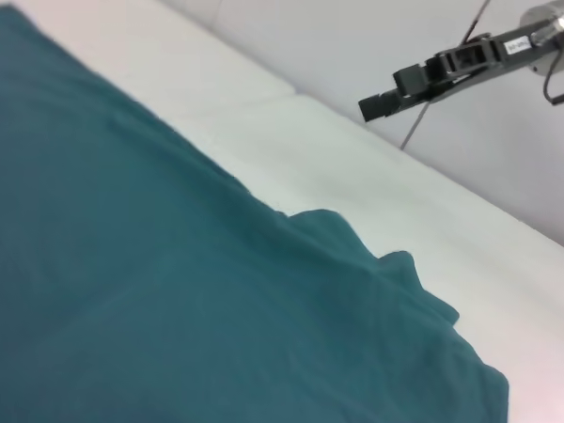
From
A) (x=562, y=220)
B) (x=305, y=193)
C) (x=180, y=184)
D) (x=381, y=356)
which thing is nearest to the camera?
(x=381, y=356)

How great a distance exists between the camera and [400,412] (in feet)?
1.260

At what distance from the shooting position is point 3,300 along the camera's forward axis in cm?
33.2

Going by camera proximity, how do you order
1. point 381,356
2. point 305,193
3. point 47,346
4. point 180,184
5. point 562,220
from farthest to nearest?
point 562,220 > point 305,193 > point 180,184 > point 381,356 > point 47,346

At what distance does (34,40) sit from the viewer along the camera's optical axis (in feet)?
2.099

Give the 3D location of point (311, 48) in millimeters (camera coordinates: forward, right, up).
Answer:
(891, 46, 253)

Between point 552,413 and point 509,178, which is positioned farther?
point 509,178

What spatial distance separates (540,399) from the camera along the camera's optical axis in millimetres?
464

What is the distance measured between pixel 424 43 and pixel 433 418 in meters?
0.566

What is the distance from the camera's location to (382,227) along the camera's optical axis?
61.5 cm

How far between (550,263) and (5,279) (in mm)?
618

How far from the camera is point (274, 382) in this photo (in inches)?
14.31

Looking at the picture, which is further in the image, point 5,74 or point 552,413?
point 5,74

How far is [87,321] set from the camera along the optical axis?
0.344 metres

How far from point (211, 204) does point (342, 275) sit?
0.132 metres

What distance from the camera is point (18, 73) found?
0.569 meters

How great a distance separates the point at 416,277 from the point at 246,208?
0.547 feet

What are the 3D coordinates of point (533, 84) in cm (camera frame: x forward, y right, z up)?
(74.9, 32.3, 16.4)

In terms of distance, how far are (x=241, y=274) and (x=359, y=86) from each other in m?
0.513

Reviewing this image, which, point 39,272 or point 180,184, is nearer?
point 39,272

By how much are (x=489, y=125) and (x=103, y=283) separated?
0.601 metres

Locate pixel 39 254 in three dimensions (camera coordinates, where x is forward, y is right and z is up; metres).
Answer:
(0.376, -0.159, -0.028)

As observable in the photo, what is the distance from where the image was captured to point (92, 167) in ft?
1.589
